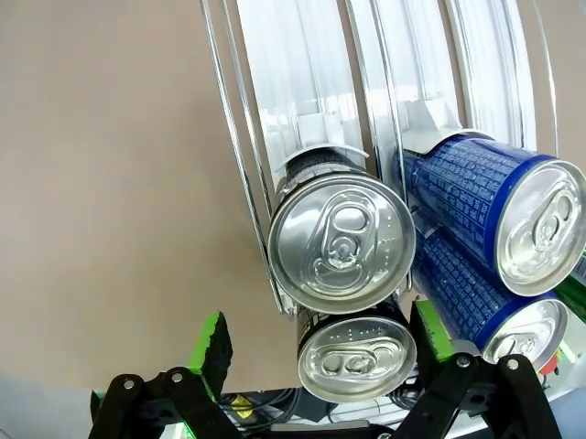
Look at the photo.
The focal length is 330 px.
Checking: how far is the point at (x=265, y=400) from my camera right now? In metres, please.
The point at (x=265, y=400) sits about 0.47m away.
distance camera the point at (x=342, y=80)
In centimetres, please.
Looks like 20cm.
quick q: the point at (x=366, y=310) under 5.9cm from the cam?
no
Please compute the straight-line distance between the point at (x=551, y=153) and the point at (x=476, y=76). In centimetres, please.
I get 10cm.
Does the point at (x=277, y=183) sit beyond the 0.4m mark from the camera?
no
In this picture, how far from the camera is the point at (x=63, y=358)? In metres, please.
0.30m, roughly.
